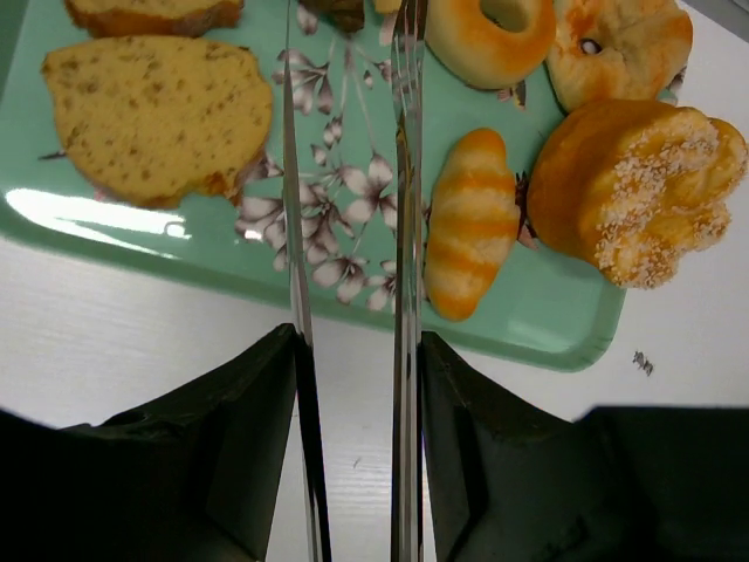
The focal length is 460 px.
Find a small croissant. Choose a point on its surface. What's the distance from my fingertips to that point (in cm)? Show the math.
Where the fingertips would meet: pixel (355, 336), depth ≈ 14.9 cm
Small croissant: pixel (468, 224), depth ≈ 29.6 cm
Forward = object depth - fingertip depth = 29.6 - 14.9 = 14.7 cm
Right of the fingertips ≈ 6.7 cm
Down from the fingertips ≈ -5.6 cm
Straight-line distance = √(forward² + right² + down²) = √(14.7² + 6.7² + (-5.6)²) = 17.1 cm
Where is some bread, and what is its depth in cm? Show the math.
Pixel: (158, 117)
Opposite edges: (156, 35), (156, 207)
Apparent size = 207 - 35 = 172 px
Actual size ≈ 8.8 cm
Depth = focal length · actual size / apparent size = 460 · 8.8 / 172 = 23.5 cm
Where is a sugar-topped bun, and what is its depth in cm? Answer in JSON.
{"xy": [638, 189], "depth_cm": 26.2}
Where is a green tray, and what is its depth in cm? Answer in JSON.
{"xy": [562, 322], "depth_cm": 37.2}
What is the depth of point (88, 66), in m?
0.226
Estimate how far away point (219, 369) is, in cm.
10.3
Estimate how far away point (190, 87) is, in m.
0.242
